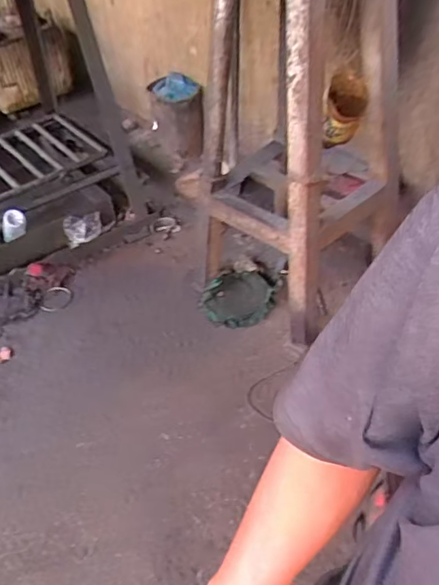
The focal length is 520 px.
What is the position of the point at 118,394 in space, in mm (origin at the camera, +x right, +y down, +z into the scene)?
(-255, 260, 1265)

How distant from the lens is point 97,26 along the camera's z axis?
91.10 inches

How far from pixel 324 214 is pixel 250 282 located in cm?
30.4

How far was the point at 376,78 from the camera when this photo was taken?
1225 mm

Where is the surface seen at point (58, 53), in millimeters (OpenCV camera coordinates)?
(-776, -1123, 2571)

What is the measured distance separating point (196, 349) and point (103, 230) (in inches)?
23.29

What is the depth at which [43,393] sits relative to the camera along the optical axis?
1.269 m

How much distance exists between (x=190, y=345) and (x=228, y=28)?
737mm

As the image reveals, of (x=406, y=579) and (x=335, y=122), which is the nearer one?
(x=406, y=579)

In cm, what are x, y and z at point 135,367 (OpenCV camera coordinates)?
(-22.4, 20.2, 134.2)

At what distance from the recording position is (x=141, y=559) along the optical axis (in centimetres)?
94.5

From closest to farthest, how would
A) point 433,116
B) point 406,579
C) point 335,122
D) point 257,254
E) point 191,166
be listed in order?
point 406,579
point 335,122
point 433,116
point 257,254
point 191,166

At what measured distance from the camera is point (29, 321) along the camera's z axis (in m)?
1.473

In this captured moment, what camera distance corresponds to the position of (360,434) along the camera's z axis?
275mm

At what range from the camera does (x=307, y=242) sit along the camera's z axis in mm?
1169

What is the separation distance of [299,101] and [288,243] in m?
0.296

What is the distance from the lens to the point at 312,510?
0.408 m

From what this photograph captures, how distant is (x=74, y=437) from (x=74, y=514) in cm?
19.3

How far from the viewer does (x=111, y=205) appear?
1.887 m

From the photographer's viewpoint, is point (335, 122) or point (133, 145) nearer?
point (335, 122)

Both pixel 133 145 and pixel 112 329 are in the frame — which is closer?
pixel 112 329

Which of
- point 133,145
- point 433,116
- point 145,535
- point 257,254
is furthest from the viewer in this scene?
point 133,145

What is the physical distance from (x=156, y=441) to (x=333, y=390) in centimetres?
91.9
